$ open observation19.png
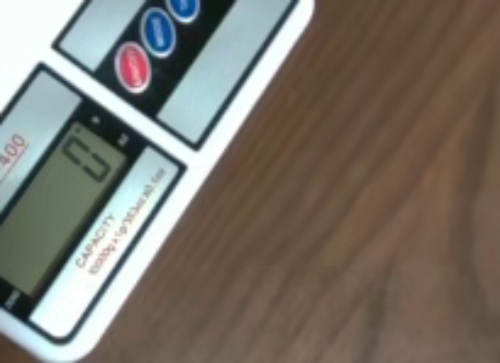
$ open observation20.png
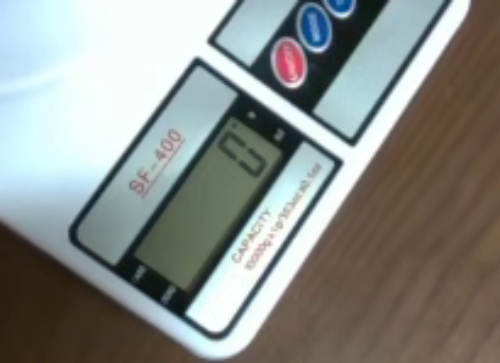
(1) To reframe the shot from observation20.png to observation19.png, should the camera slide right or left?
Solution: right
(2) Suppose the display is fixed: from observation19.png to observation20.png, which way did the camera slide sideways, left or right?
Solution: left
